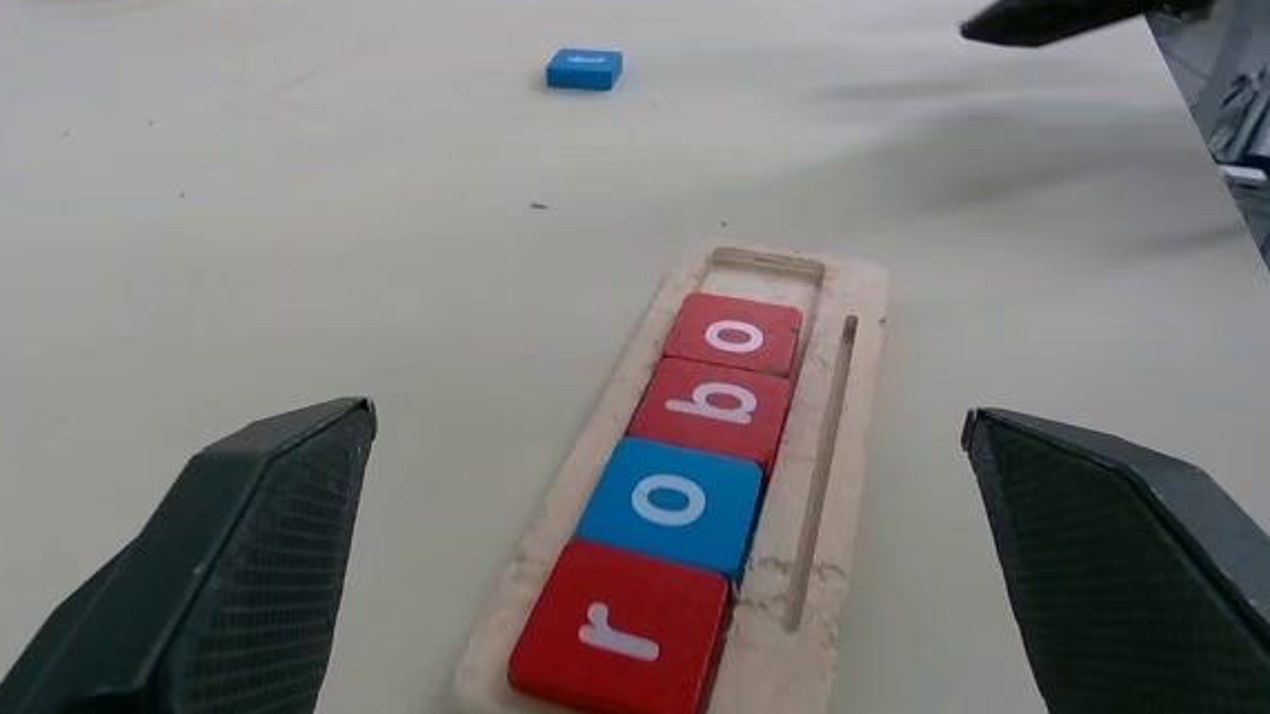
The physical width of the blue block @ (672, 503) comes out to 2.9cm.
